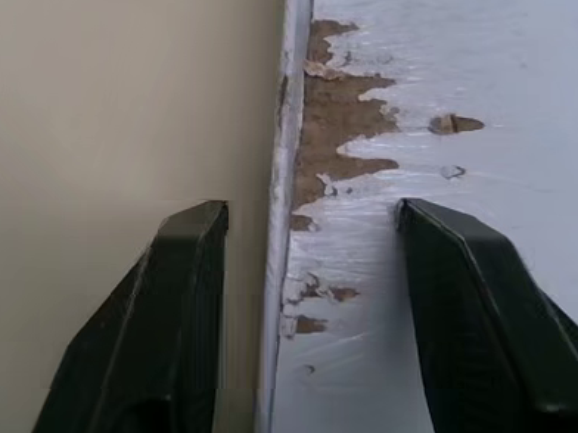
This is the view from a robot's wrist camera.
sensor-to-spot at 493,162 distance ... 0.104 m.
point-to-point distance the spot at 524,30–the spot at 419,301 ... 0.058 m.
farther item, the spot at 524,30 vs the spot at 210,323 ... The spot at 524,30.
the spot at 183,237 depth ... 0.077 m.
